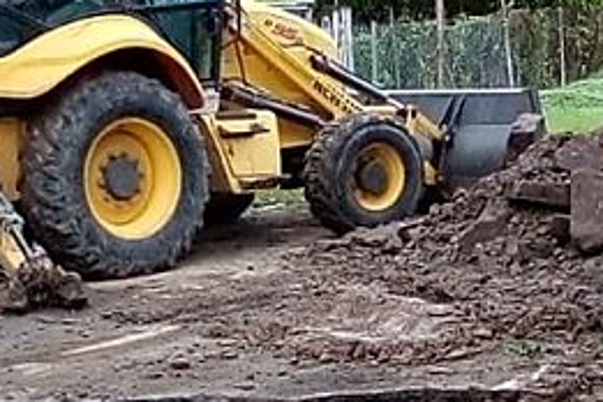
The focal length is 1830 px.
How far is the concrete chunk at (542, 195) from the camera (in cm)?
1005.5
